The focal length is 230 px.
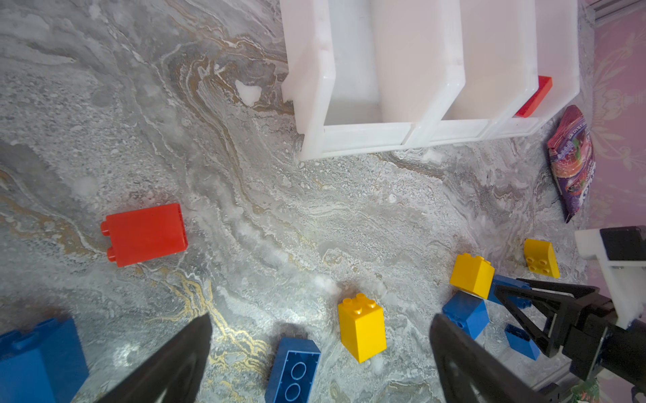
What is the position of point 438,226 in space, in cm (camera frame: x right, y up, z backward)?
(15.2, -3.5, -29.2)

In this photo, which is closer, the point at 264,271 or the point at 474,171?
the point at 264,271

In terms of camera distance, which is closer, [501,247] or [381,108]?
[381,108]

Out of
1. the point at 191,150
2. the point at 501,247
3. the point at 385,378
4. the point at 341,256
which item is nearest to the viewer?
the point at 191,150

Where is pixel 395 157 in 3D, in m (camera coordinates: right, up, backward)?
(0.086, 0.043, -0.259)

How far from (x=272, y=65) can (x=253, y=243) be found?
14.5 cm

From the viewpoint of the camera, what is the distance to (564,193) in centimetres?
42.0

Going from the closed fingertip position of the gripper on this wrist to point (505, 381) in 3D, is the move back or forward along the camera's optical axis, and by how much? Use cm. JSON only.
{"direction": "back", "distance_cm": 3.3}

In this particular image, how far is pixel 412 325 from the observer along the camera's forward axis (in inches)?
10.82

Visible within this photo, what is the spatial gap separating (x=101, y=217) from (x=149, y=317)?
0.240 ft

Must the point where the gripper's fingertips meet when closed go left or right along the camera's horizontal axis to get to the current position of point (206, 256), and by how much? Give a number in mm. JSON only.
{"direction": "left", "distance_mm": 89}

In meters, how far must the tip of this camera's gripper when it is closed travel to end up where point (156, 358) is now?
0.06

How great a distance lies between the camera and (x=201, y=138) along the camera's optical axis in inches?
6.89

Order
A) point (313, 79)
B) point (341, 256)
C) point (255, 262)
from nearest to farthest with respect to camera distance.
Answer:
point (313, 79), point (255, 262), point (341, 256)

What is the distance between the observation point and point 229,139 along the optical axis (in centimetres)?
18.4

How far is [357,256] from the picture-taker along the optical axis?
239 millimetres

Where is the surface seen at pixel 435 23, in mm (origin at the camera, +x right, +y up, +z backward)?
(93, 131, -182)

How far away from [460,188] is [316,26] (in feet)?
0.91

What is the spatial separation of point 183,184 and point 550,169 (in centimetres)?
58.7

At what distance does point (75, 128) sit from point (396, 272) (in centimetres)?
29.8

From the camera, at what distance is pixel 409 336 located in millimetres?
273

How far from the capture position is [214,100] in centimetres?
17.8

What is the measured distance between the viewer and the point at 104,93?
5.91 inches

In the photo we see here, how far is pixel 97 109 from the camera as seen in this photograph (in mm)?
149

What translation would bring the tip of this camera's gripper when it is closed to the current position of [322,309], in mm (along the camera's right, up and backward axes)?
(3, -52, -128)

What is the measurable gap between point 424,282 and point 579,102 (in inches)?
20.85

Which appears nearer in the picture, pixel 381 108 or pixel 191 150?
pixel 191 150
